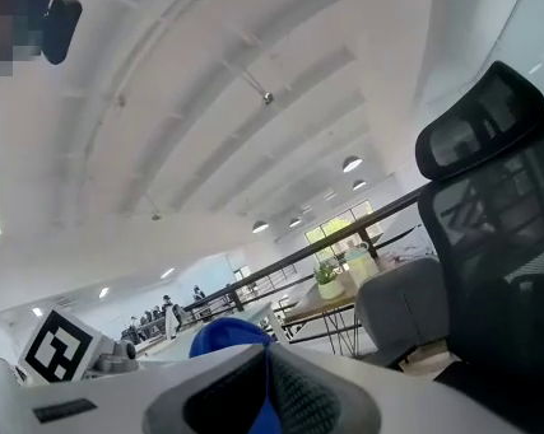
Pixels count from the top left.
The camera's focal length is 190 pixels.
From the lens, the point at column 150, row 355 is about 46 inches away.
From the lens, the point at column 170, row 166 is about 141 inches away.
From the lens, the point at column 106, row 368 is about 4 inches away.
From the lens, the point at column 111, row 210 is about 138 inches away.
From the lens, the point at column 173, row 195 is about 175 inches away.
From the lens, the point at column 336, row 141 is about 207 inches away.
